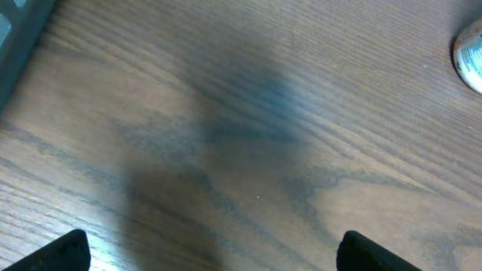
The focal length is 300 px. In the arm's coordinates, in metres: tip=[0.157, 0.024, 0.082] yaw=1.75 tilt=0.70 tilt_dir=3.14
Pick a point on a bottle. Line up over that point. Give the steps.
Bottle: at (478, 45)
Spot straight below the gripper: (186, 230)
Offset right in the picture ≈ 0.214 m
Offset up in the picture ≈ 0.134 m
Picture right, in the arm's axes = (cos(yaw), sin(yaw)) = (cos(1.75), sin(1.75)) = (-0.178, 0.984)
Picture up, in the arm's axes = (-sin(yaw), cos(yaw)) = (-0.984, -0.178)
Move = offset right × picture right + offset up × picture up = 0.214 × (-0.178, 0.984) + 0.134 × (-0.984, -0.178) = (-0.170, 0.187) m
Goal = tip + move = (0.157, 0.024) + (-0.170, 0.187) = (-0.013, 0.211) m
Distance to move = √((-0.170)² + 0.187²) = 0.253 m
Lined up before the move (within 0.02 m)? 0.253 ≥ 0.02, so no
